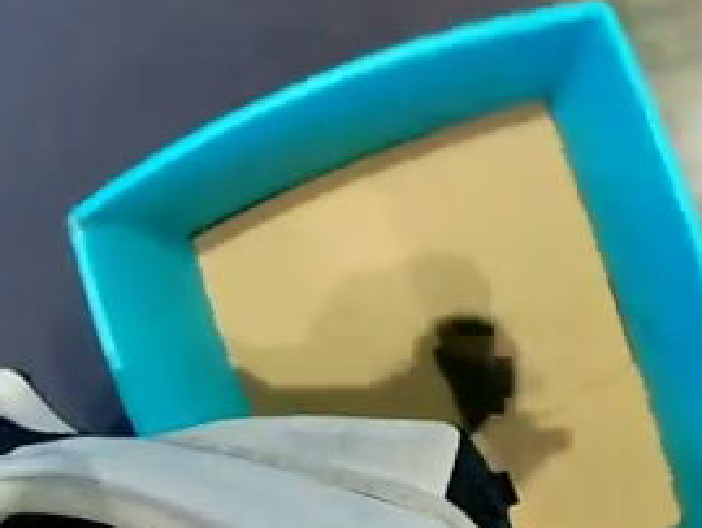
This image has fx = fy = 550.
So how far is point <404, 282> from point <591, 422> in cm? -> 16.9
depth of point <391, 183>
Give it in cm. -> 38.2
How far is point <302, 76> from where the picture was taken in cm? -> 40.4
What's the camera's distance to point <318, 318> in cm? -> 38.3
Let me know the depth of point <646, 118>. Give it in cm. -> 23.4
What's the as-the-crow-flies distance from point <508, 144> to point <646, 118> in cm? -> 14.3
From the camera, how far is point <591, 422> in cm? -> 35.2
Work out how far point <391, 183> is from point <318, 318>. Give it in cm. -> 10.6
